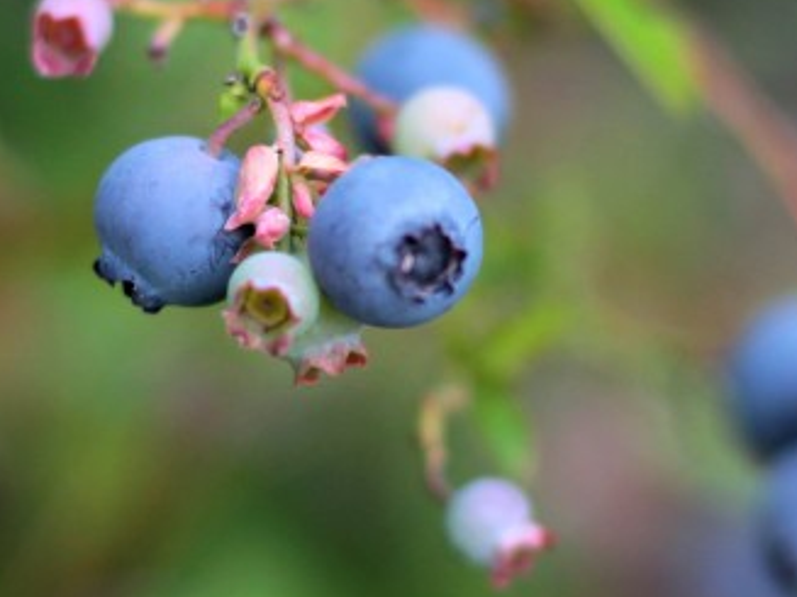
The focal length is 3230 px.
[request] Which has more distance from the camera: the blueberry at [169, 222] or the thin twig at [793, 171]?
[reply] the thin twig
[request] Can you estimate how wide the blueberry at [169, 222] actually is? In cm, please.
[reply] approx. 1 cm
